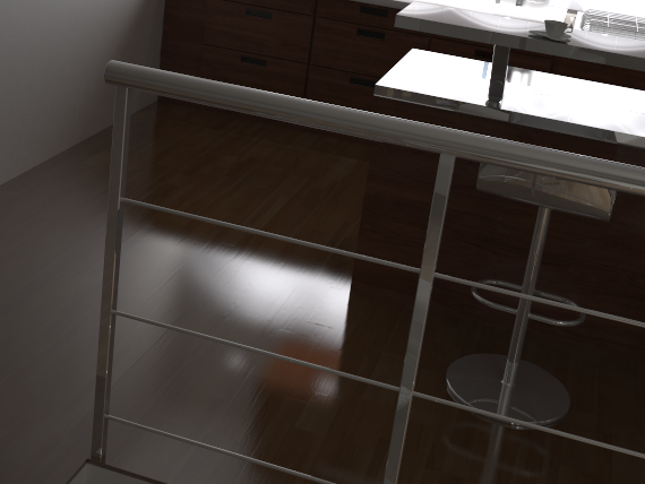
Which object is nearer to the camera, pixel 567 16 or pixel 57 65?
pixel 57 65

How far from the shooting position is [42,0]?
161 inches

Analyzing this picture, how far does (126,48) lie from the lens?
4.98 metres

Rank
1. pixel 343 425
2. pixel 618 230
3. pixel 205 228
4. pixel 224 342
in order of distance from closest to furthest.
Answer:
pixel 224 342
pixel 343 425
pixel 618 230
pixel 205 228

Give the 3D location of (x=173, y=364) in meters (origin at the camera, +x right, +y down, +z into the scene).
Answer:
(-0.45, 0.37, 3.07)

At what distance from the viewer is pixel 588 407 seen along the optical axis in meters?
3.17

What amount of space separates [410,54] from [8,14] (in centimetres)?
161

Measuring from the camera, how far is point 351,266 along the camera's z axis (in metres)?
3.88

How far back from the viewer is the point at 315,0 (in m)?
5.04

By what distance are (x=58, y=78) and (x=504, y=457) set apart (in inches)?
104

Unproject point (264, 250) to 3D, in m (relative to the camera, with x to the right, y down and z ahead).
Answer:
(-0.23, 0.03, 3.90)

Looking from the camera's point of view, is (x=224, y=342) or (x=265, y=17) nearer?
(x=224, y=342)

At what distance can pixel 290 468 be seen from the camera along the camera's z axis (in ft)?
8.84

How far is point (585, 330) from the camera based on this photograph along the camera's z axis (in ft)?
11.4

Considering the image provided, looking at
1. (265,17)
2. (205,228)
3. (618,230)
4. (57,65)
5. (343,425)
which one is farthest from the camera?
(265,17)

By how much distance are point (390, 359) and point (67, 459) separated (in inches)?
44.1

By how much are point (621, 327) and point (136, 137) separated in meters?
2.57

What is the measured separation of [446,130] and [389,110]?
4.42 ft

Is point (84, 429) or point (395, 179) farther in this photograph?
point (395, 179)

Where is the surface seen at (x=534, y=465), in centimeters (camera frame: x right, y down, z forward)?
(59, 61, 286)

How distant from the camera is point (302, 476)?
2.48 metres

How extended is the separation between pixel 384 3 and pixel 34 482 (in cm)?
317

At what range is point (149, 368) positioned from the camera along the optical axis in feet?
9.97
